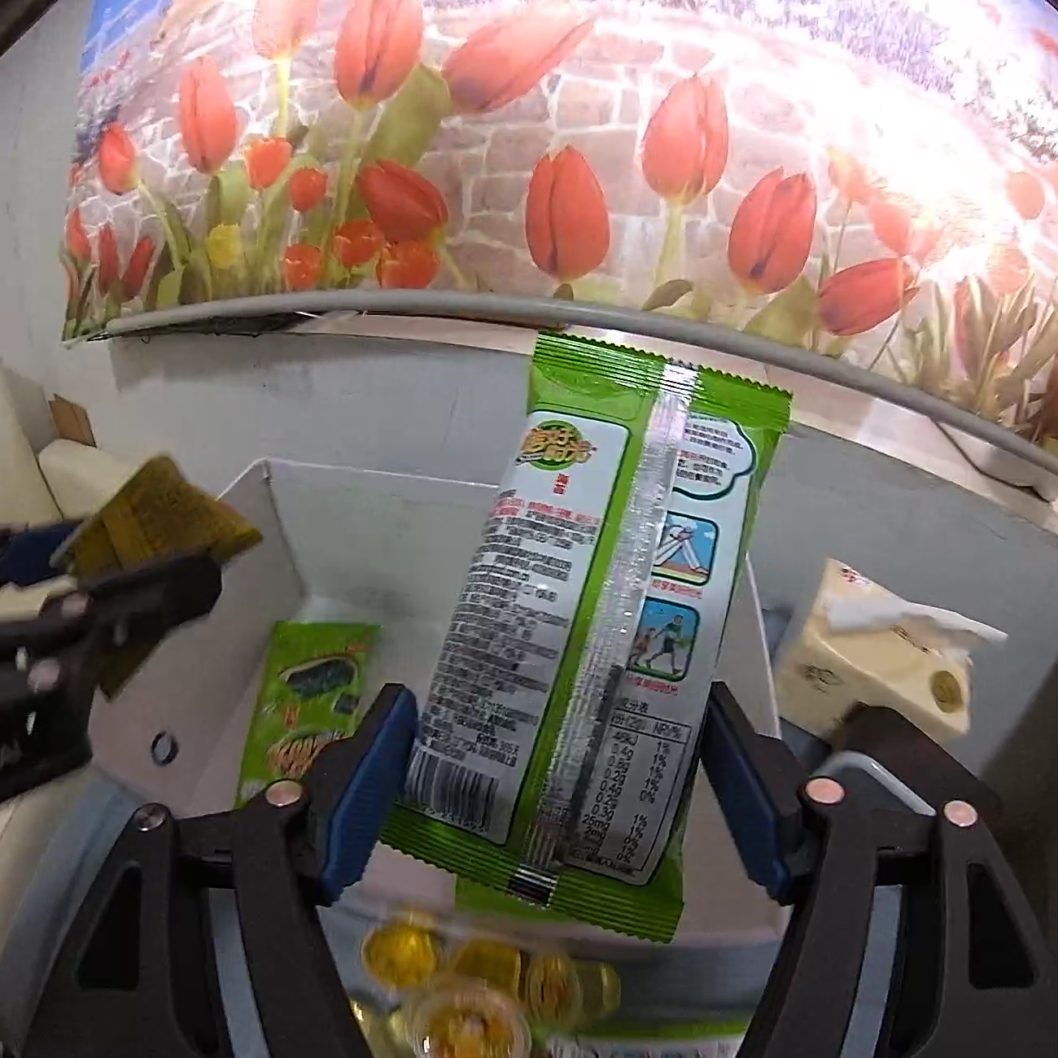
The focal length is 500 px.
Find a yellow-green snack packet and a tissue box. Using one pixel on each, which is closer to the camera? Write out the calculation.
Yellow-green snack packet: at (552, 766), depth ~ 9.9 cm
Tissue box: at (828, 674), depth ~ 25.7 cm
Comparison: 9.9 < 25.7
Answer: yellow-green snack packet
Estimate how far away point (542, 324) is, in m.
0.431
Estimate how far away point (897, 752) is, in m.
0.210
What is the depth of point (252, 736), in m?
0.245
